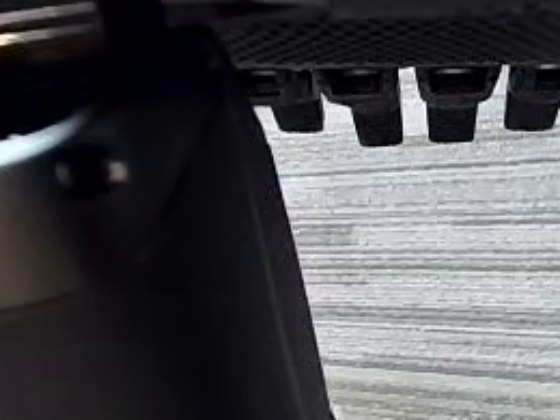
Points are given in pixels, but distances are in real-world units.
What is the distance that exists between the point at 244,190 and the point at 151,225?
0.040 feet

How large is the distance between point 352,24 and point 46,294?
0.038m

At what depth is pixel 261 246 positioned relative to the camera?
0.062m

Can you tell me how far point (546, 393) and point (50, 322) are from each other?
21.74 inches

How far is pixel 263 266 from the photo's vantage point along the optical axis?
0.062 metres

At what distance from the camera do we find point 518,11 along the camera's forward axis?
6.1 centimetres

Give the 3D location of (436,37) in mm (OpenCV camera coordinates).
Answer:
(17, -19, 70)

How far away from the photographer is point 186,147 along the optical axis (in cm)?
5.5

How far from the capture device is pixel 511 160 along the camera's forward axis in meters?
0.555

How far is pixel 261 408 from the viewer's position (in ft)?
0.198

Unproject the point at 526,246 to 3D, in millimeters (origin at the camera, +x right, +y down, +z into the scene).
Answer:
(216, 32, 542)

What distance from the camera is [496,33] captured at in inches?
2.69

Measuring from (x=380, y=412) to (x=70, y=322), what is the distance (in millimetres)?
590

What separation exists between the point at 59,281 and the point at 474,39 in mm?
49

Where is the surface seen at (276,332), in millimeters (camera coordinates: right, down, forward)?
(0, 12, 62)

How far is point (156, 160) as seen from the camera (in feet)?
0.172

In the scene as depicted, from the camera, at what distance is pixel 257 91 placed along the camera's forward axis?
85 millimetres
